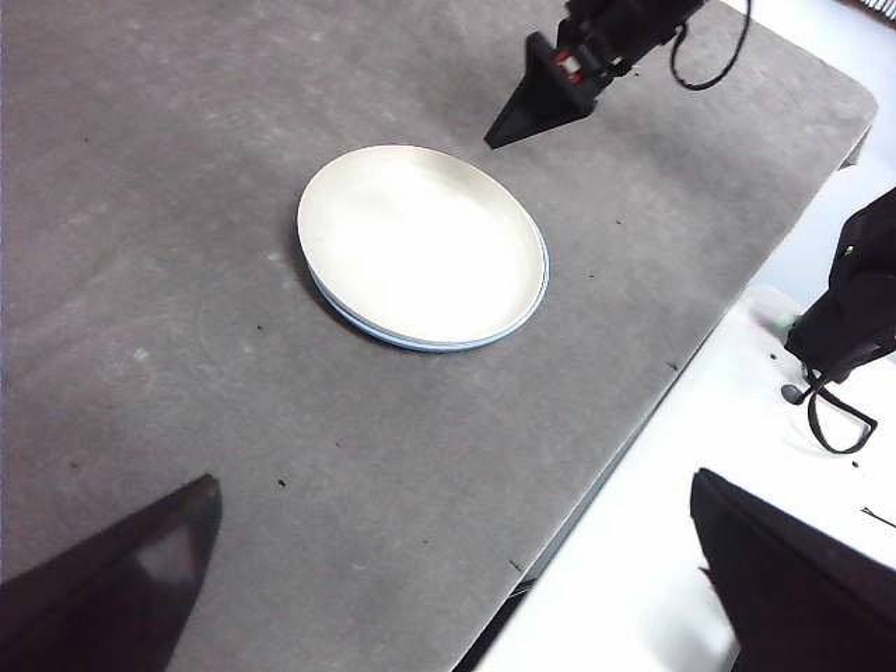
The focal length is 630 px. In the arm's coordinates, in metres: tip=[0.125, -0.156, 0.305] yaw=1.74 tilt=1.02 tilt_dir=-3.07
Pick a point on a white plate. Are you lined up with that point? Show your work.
White plate: pixel (422, 248)
Spot straight below the gripper: below the picture
Error right in the picture ≈ 0.010 m
Error up in the picture ≈ 0.333 m
Picture right, in the arm's axes = (cos(yaw), sin(yaw)) = (cos(1.74), sin(1.74)) = (-0.168, 0.986)
Picture up, in the arm's axes = (-sin(yaw), cos(yaw)) = (-0.986, -0.168)
Move = error right × picture right + error up × picture up = 0.010 × (-0.168, 0.986) + 0.333 × (-0.986, -0.168) = (-0.330, -0.046) m
Goal = tip + move = (0.125, -0.156) + (-0.330, -0.046) = (-0.205, -0.202) m
Distance to move = √((-0.330)² + (-0.046)²) = 0.333 m
Lined up (within 0.02 m)? 0.333 ≥ 0.02, so no
